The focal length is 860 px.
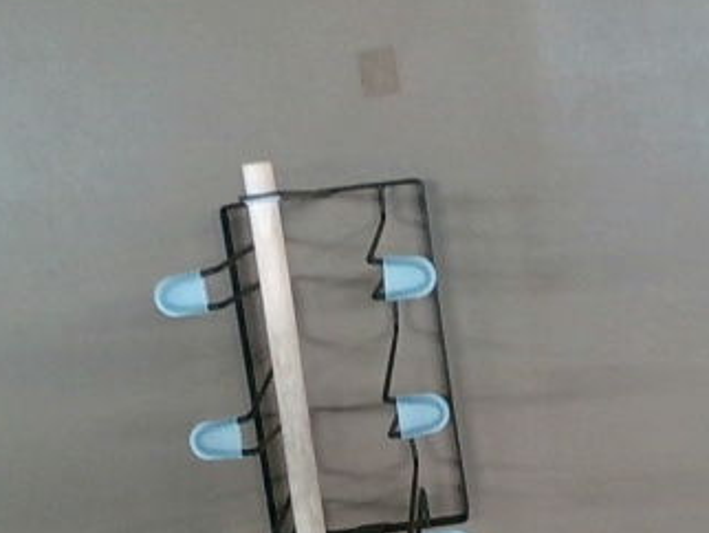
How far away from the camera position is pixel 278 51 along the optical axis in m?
0.549

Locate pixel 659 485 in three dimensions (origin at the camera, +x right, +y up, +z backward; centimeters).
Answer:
(20.1, -14.4, -54.1)

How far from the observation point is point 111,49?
563 mm

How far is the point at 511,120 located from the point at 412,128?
63 mm

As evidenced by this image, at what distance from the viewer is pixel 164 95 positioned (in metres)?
0.561

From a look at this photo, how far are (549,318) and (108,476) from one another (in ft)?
1.028

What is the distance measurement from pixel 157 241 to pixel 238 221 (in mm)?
55

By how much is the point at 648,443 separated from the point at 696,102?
0.221 metres

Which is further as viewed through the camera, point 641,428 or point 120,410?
point 120,410

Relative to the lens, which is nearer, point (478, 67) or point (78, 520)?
point (478, 67)

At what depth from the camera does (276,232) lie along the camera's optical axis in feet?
1.328

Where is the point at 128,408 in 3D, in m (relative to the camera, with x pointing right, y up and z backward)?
(-0.149, -0.095, -0.583)

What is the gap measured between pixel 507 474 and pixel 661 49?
0.950 ft

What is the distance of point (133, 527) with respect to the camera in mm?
590

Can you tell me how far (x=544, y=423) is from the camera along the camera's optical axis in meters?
0.548

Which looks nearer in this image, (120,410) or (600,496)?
(600,496)

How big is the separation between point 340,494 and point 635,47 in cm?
34.6

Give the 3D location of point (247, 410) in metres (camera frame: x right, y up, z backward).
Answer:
(-0.069, -0.096, -0.573)

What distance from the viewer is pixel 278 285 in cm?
40.5

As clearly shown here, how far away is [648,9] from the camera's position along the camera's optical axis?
51.7 centimetres

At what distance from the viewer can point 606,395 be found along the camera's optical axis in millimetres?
541
